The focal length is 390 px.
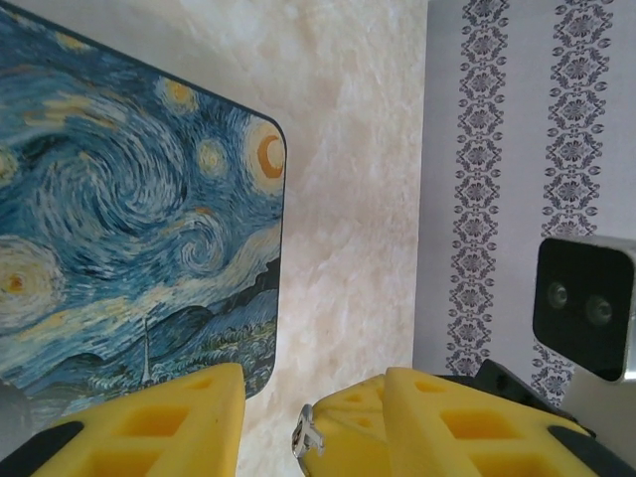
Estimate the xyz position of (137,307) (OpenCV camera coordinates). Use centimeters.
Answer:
(-5.7, 2.1, 12.7)

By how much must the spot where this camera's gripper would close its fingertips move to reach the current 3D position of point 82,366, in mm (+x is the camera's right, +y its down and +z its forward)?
(-67, 2, 19)

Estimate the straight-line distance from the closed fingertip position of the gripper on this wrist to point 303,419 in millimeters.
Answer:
29

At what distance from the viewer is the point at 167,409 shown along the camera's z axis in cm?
7.1

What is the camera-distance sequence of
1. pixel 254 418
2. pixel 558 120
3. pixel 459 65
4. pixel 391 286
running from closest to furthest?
pixel 254 418
pixel 391 286
pixel 558 120
pixel 459 65

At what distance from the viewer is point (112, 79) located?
11.5 centimetres

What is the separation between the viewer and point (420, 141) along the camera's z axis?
1.991 feet

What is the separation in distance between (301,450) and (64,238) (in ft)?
0.30

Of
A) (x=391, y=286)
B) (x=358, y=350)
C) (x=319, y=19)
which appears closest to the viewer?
(x=319, y=19)

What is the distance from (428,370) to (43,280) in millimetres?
691

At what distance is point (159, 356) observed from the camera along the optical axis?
13.5 cm

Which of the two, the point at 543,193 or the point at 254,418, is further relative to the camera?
the point at 543,193

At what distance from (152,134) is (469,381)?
16.3cm

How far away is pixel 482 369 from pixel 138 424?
147mm

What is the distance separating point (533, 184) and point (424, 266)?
0.22 meters

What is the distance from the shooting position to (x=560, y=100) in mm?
581

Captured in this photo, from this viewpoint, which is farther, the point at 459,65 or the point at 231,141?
the point at 459,65

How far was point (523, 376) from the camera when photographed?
61.9 centimetres

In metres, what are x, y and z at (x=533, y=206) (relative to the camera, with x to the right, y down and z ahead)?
(0.345, -0.055, 0.604)

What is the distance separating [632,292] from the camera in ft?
0.36

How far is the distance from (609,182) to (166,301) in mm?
642

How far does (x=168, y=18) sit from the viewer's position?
0.705ft

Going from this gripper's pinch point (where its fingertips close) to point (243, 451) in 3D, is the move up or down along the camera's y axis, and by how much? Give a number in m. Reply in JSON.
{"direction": "down", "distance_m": 0.123}

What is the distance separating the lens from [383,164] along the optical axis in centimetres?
48.7

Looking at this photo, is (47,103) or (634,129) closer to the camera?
(47,103)

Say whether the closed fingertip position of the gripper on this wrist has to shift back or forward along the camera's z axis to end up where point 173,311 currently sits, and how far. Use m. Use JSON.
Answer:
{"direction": "forward", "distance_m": 0.045}

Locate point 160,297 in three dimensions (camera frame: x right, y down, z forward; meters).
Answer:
(-0.052, 0.019, 0.134)
